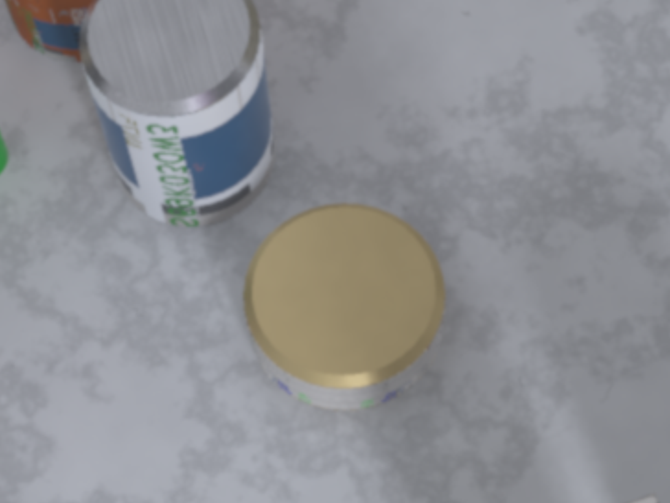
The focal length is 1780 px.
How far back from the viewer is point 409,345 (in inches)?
29.01

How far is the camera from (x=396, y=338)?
2.422ft

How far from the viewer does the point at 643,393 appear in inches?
30.01

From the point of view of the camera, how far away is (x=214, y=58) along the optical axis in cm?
71.1

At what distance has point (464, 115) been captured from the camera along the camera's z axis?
32.35 inches

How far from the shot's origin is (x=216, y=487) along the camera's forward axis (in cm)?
75.0

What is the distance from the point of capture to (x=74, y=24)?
80.5 centimetres
